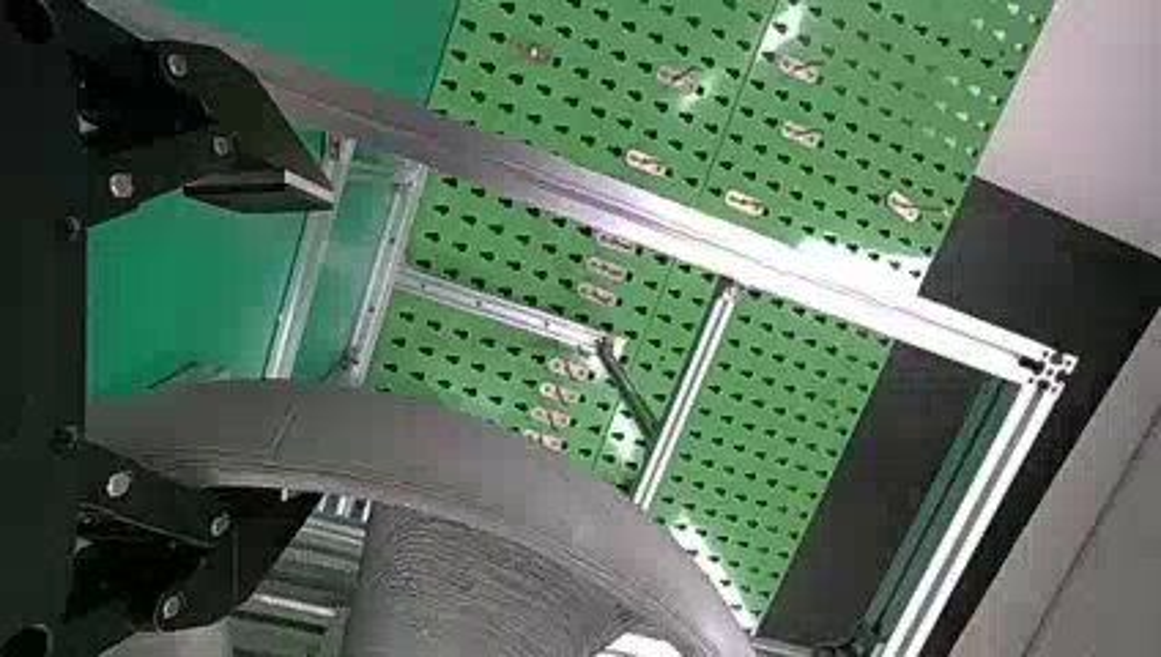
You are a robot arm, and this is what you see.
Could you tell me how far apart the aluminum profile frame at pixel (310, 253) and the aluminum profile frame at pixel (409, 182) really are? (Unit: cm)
Best guess: 39.5 cm.
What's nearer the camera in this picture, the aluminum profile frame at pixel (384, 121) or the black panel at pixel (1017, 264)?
The aluminum profile frame is the nearer one.
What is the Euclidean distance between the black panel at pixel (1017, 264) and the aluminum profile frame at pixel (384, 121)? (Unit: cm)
It's about 146.2 cm.
